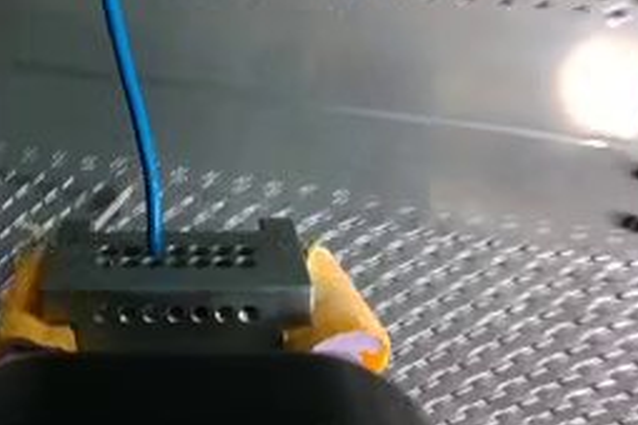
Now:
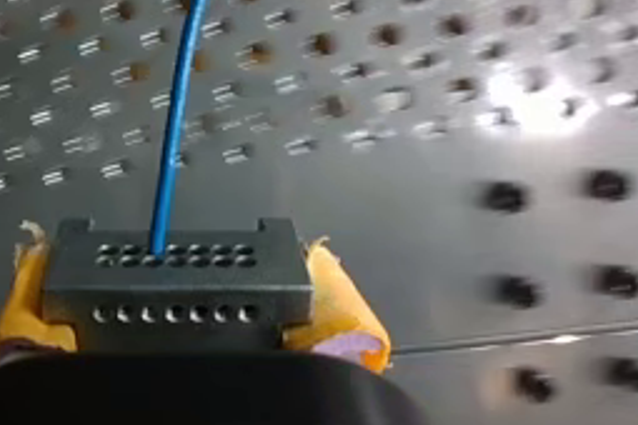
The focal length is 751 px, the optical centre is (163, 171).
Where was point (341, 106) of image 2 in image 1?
out of view
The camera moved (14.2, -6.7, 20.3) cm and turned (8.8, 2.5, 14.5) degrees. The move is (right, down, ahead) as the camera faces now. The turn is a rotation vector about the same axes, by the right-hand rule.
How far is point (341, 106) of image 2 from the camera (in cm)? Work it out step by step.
Match in image 1: out of view, so can't triangulate
Estimated depth ≈ 23.5 cm
